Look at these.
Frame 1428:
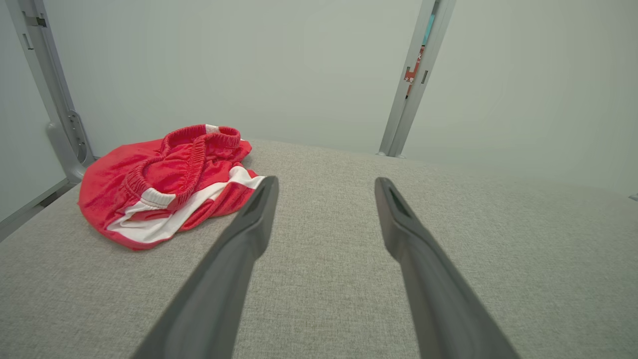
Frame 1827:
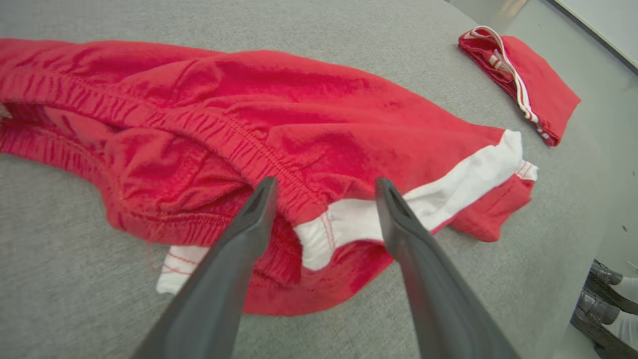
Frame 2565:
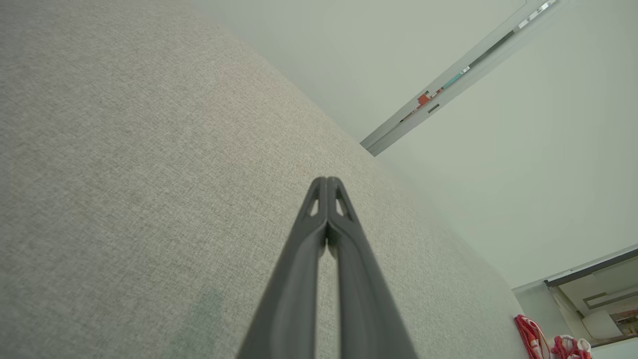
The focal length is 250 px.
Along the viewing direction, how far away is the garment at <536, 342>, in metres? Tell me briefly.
The depth is 0.435m.

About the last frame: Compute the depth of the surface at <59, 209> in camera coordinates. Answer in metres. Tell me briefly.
I'd estimate 0.125m.

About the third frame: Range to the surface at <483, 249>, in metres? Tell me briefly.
The depth is 0.975m.

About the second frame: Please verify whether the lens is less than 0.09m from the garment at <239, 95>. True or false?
False

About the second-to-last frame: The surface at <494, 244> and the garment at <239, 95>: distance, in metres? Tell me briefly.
My estimate is 0.211m.

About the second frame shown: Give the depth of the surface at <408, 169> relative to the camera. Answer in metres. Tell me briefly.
Maybe 0.134m.

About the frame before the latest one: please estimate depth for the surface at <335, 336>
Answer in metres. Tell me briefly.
I'd say 0.122m.

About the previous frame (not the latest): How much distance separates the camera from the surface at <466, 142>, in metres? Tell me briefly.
Approximately 0.163m.

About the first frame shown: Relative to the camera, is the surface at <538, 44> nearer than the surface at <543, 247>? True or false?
False

